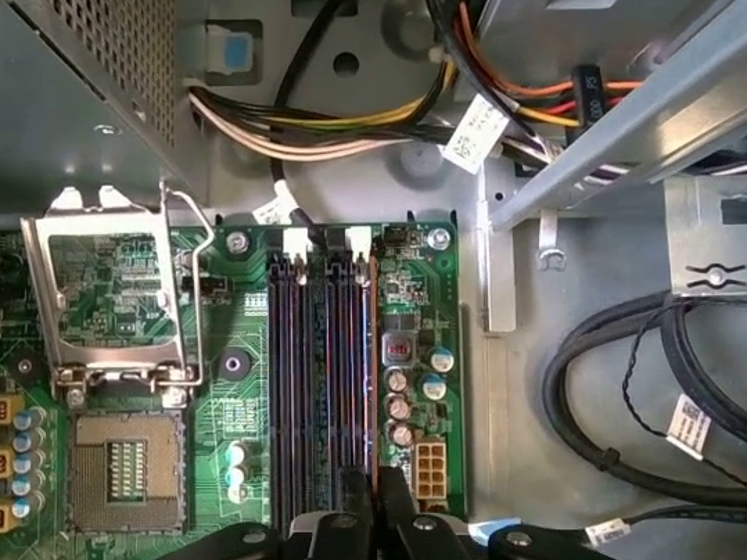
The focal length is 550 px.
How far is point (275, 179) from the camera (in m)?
0.202
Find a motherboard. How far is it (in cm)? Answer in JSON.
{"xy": [57, 530], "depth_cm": 19.0}
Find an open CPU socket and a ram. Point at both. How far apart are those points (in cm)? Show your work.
Open CPU socket: at (126, 467), depth ≈ 19.1 cm
Ram: at (372, 377), depth ≈ 18.3 cm
Gap across the image ≈ 9.1 cm
Depth gap = 19.1 - 18.3 = 0.8 cm
Total distance = sqrt(gap across the image^2 + depth gap^2) = sqrt(9.1^2 + 0.8^2) = 9.1 cm
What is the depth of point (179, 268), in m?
0.191
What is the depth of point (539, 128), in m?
0.174
